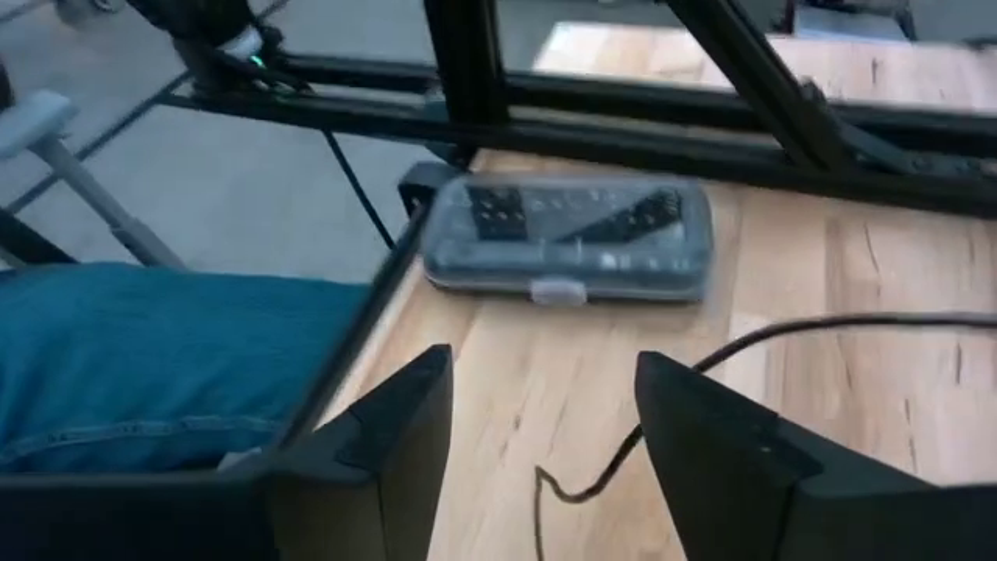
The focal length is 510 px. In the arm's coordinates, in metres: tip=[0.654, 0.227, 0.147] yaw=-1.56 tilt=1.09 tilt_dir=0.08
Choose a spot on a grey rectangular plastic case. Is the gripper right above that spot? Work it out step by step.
Grey rectangular plastic case: at (569, 232)
Spot straight below the gripper: (571, 539)
Error right in the image ≈ 0.014 m
Error up in the image ≈ 0.143 m
Image right, in the arm's axes = (cos(yaw), sin(yaw)) = (cos(-1.56), sin(-1.56)) = (0.011, -1.000)
Image up, in the arm's axes = (-sin(yaw), cos(yaw)) = (1.000, 0.011)
Move = error right · image right + error up · image up = 0.014 · (0.011, -1.000) + 0.143 · (1.000, 0.011) = (0.143, -0.012) m
Target = tip + move = (0.654, 0.227) + (0.143, -0.012) = (0.797, 0.215) m
Distance to move = √(0.143² + (-0.012)²) = 0.144 m
Lined up (within 0.02 m)? 0.144 ≥ 0.02, so no
